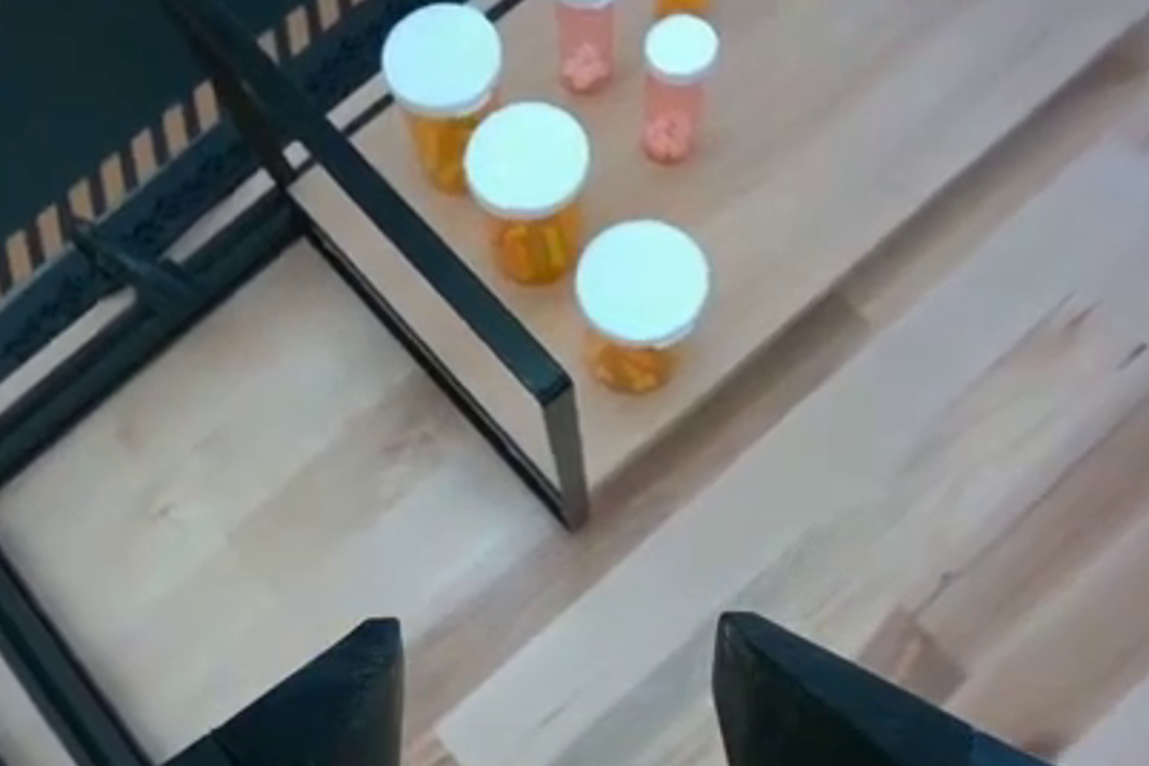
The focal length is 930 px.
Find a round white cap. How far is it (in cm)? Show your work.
Pixel: (644, 270)
Edges: (575, 284), (710, 284)
Apparent size = 710 - 575 = 135 px
Actual size ~ 4.6 cm
Depth = focal length * actual size / apparent size = 930 * 4.6 / 135 = 31.7 cm
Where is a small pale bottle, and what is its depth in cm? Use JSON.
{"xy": [681, 41], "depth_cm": 34.2}
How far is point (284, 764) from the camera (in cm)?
6.9
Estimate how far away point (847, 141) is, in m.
0.394
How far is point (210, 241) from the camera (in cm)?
45.5
